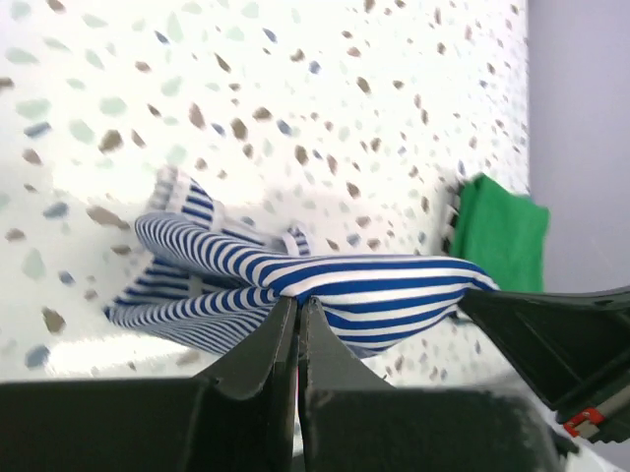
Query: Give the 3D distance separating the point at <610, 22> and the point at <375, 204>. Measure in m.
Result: Approximately 0.556 m.
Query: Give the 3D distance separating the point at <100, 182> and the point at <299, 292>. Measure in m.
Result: Approximately 0.227 m.
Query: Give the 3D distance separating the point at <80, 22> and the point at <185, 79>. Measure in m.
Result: Approximately 0.081 m.
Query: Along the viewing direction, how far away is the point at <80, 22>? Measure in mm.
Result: Somewhere near 284 mm.
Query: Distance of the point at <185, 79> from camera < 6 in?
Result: No.
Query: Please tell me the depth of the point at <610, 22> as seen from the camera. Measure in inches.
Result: Depth: 25.1 in.
